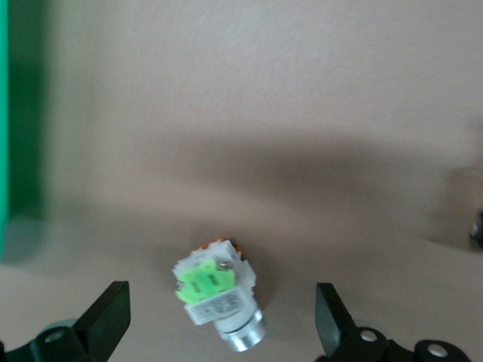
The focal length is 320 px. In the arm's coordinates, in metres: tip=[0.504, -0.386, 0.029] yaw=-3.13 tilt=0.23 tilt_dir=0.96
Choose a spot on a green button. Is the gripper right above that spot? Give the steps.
Green button: at (217, 290)
Going straight down, the gripper lands at: (231, 264)
Gap right in the picture ≈ -0.008 m
Gap up in the picture ≈ -0.015 m
Picture right, in the arm's axes = (cos(yaw), sin(yaw)) = (cos(-3.13), sin(-3.13)) = (-1.000, -0.012)
Picture up, in the arm's axes = (-sin(yaw), cos(yaw)) = (0.012, -1.000)
Move = gap right · picture right + gap up · picture up = -0.008 · (-1.000, -0.012) + (-0.015) · (0.012, -1.000) = (0.008, 0.015) m
Target = tip + move = (0.504, -0.386) + (0.008, 0.015) = (0.512, -0.371) m
Distance to move = √(0.008² + 0.015²) = 0.017 m
Lined up (within 0.02 m)? 0.017 < 0.02, so yes
